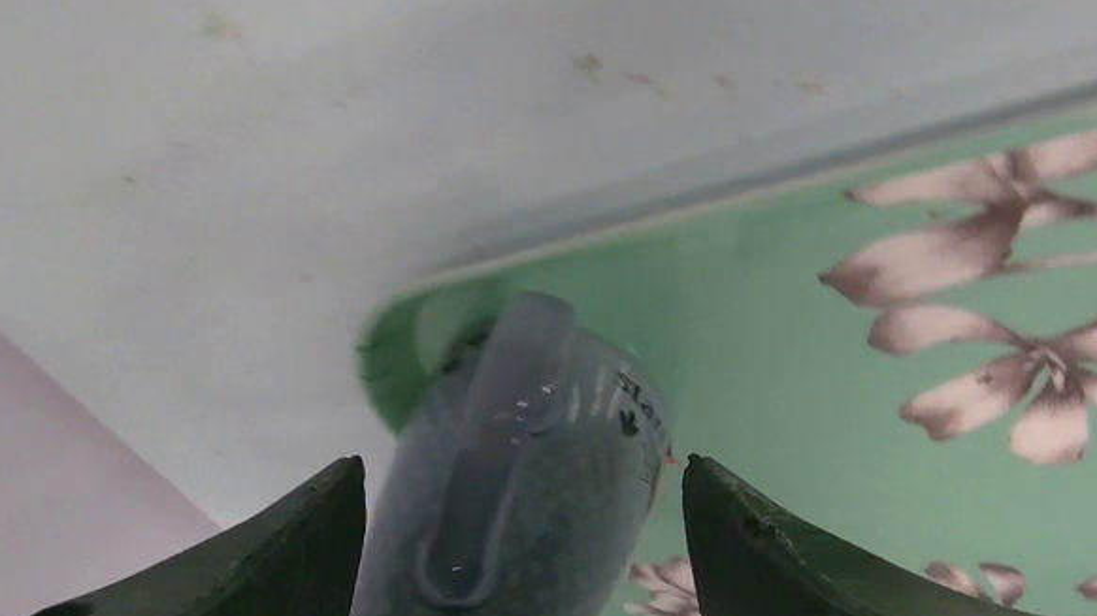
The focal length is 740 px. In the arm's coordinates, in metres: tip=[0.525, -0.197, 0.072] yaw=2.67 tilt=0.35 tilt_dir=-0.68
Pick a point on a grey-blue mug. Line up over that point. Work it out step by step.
Grey-blue mug: pixel (509, 543)
Going straight down, the gripper lands at: (526, 461)
Gap right in the picture ≈ 0.001 m
Gap up in the picture ≈ -0.009 m
Picture right, in the arm's axes = (cos(yaw), sin(yaw)) = (cos(2.67), sin(2.67)) = (-0.891, 0.454)
Picture up, in the arm's axes = (-sin(yaw), cos(yaw)) = (-0.454, -0.891)
Move = gap right × picture right + gap up × picture up = 0.001 × (-0.891, 0.454) + (-0.009) × (-0.454, -0.891) = (0.003, 0.008) m
Target = tip + move = (0.525, -0.197) + (0.003, 0.008) = (0.528, -0.189) m
Length of the move = √(0.003² + 0.008²) = 0.009 m
Lined up already (within 0.02 m)? 0.009 < 0.02, so yes
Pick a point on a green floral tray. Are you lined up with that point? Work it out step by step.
Green floral tray: pixel (867, 355)
Going straight down, the gripper lands at: (526, 461)
Gap right in the picture ≈ 0.064 m
Gap up in the picture ≈ 0.004 m
Picture right, in the arm's axes = (cos(yaw), sin(yaw)) = (cos(2.67), sin(2.67)) = (-0.891, 0.454)
Picture up, in the arm's axes = (-sin(yaw), cos(yaw)) = (-0.454, -0.891)
Move = gap right × picture right + gap up × picture up = 0.064 × (-0.891, 0.454) + 0.004 × (-0.454, -0.891) = (-0.059, 0.025) m
Target = tip + move = (0.525, -0.197) + (-0.059, 0.025) = (0.466, -0.172) m
Length of the move = √((-0.059)² + 0.025²) = 0.064 m
Lined up (within 0.02 m)? 0.064 ≥ 0.02, so no
